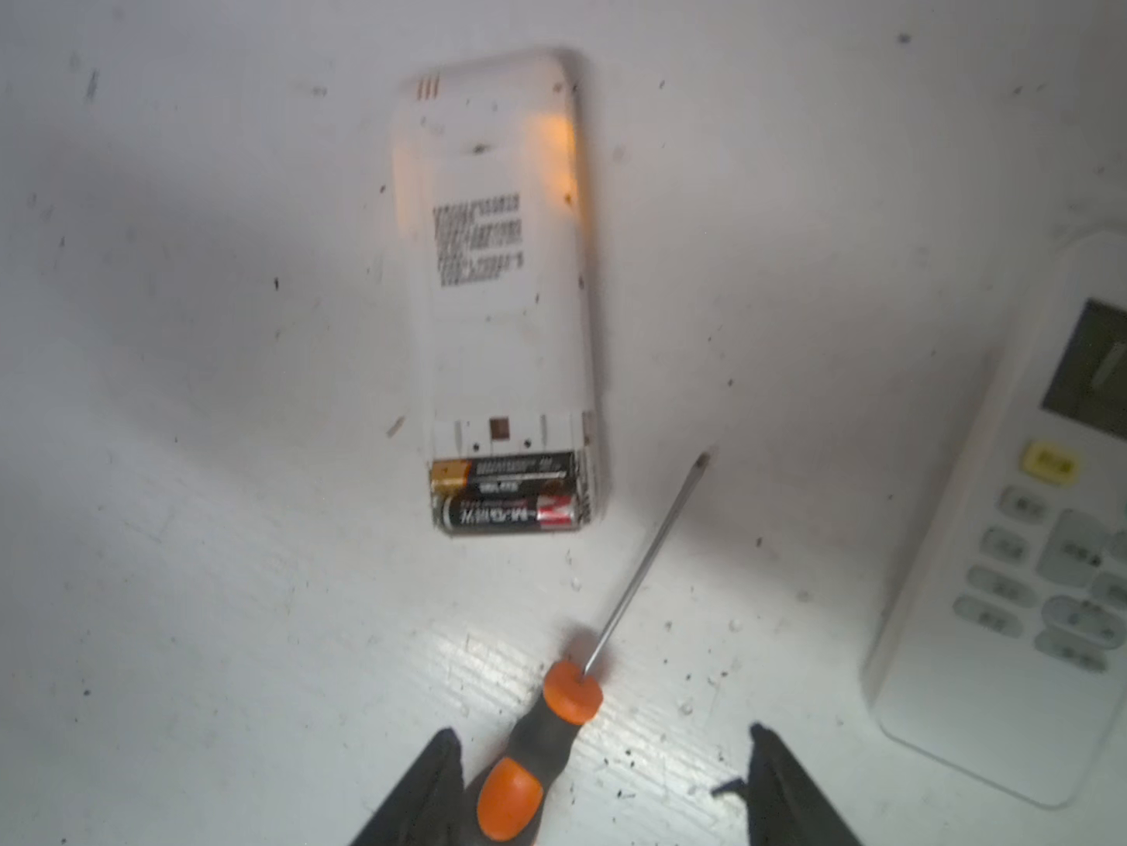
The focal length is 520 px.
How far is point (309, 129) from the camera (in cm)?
16.8
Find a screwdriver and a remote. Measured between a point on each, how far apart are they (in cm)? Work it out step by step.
Screwdriver: at (508, 796), depth ≈ 14.8 cm
Remote: at (501, 265), depth ≈ 14.3 cm
Offset in the image plane ≈ 14.0 cm
Depth offset = 14.8 - 14.3 = 0.5 cm
Total distance = √(offset in the image plane² + depth offset²) = √(14.0² + 0.5²) = 14.0 cm
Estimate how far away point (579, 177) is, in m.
0.16
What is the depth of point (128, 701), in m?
0.19
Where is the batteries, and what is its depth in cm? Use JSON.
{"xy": [504, 490], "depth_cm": 15.3}
